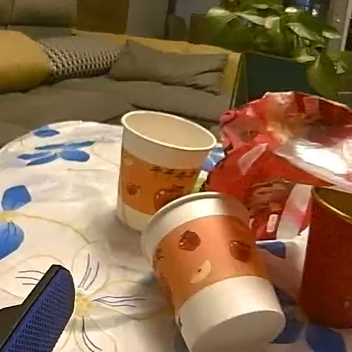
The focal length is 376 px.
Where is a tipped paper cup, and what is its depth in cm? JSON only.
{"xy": [215, 275], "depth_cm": 18.1}
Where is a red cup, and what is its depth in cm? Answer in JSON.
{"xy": [349, 259], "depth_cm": 20.8}
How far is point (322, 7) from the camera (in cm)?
452.7
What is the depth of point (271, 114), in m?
0.24
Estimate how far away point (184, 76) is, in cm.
202.3
